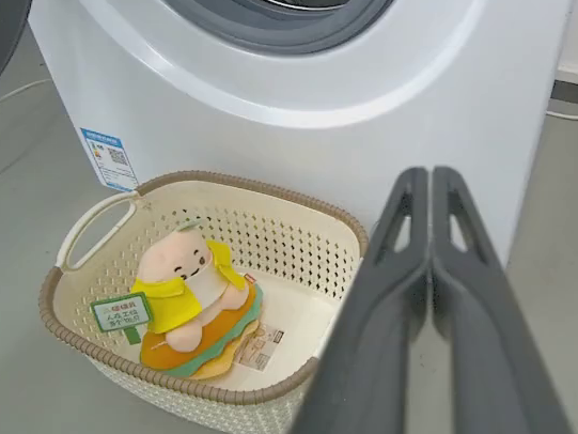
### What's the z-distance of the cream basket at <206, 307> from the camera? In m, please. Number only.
0.606

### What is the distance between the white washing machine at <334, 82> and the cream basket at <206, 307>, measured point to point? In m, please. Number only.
0.273

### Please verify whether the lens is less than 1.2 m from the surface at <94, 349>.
Yes.

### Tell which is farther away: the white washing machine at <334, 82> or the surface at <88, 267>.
surface at <88, 267>

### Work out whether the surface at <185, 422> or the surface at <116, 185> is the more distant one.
surface at <116, 185>

